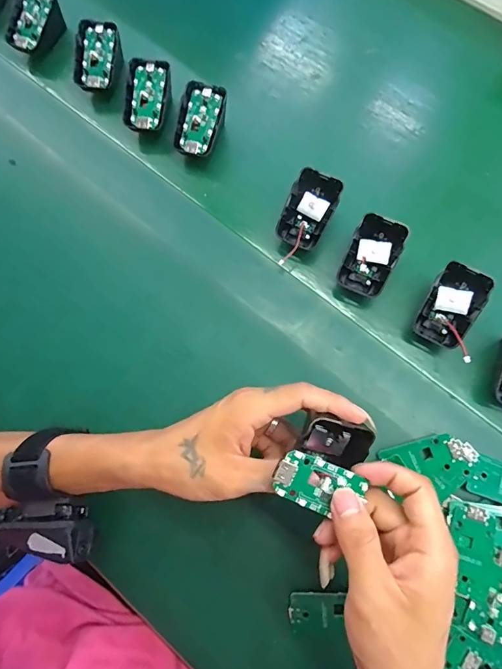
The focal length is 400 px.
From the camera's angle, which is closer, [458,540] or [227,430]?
[227,430]

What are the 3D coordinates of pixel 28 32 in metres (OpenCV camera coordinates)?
(-0.249, -0.337, 0.460)

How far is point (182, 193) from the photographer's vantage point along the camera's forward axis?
1.370 feet

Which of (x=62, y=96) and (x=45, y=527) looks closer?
(x=45, y=527)

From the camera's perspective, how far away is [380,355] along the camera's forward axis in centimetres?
35.1

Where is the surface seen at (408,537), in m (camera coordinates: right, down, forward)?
(0.095, 0.122, 0.235)

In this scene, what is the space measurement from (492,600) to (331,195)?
1.141ft

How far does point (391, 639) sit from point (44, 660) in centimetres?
32.1

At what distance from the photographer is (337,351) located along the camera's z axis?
1.155 feet

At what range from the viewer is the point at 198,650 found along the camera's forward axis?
0.317 meters

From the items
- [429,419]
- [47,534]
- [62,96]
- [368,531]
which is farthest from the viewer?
[62,96]

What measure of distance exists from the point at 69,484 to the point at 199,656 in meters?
0.179

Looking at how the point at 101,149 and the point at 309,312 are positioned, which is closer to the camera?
the point at 309,312

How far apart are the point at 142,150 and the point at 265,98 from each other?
15.0 centimetres

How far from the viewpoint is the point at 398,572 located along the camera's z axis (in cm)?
22.7

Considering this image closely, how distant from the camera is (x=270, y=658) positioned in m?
0.298

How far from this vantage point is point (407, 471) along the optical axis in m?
0.247

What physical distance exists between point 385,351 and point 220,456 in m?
0.181

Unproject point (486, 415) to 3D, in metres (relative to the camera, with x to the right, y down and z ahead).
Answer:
(0.208, 0.072, 0.347)

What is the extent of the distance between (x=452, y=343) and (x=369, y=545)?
19.3cm

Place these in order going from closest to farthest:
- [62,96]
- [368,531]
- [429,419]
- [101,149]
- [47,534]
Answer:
[368,531]
[47,534]
[429,419]
[101,149]
[62,96]

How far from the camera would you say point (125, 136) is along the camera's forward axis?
1.459 ft

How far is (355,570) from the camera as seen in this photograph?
222 mm
